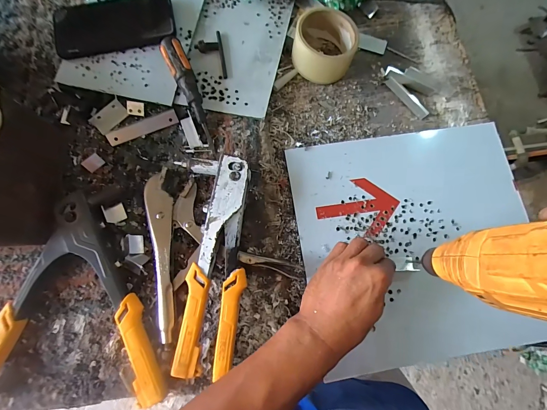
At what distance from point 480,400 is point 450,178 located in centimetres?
123.6

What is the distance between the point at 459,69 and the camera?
1.463 feet

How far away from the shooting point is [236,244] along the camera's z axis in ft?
1.084

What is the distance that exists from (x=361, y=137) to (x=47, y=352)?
1.534 feet

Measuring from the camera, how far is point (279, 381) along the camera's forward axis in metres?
0.247

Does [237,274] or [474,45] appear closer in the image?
[237,274]

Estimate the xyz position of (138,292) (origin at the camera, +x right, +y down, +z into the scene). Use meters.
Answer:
(-0.158, 0.102, 0.342)

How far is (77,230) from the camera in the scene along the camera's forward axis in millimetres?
337

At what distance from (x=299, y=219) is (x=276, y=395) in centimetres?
19.4

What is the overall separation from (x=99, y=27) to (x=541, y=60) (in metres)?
2.129

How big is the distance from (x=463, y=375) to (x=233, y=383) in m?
1.317

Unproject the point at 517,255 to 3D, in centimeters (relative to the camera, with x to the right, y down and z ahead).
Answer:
(13.7, 2.9, 16.5)

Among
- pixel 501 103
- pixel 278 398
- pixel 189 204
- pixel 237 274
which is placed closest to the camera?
pixel 278 398

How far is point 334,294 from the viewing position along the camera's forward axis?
285mm

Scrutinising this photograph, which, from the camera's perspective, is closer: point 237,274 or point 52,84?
point 237,274

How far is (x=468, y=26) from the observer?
1.781m

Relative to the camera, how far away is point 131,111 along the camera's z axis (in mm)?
398

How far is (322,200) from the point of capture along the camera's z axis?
1.250 ft

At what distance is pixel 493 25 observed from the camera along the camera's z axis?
5.283 feet

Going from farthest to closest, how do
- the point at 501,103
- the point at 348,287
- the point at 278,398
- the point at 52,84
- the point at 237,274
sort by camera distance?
the point at 501,103 → the point at 52,84 → the point at 237,274 → the point at 348,287 → the point at 278,398

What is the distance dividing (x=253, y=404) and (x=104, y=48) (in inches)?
18.72

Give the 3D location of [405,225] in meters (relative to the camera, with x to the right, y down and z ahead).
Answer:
(0.169, 0.026, 0.376)

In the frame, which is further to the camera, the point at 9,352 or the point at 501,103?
the point at 501,103
